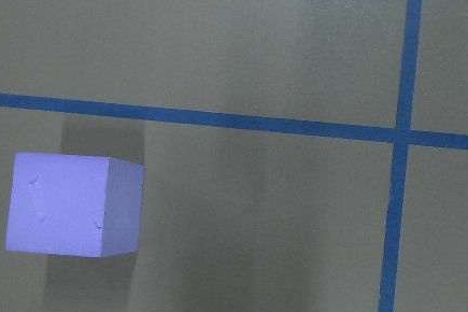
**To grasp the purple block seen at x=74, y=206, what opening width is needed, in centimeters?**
8.3 centimeters wide.

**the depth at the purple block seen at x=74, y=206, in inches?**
It's 11.9 inches away.

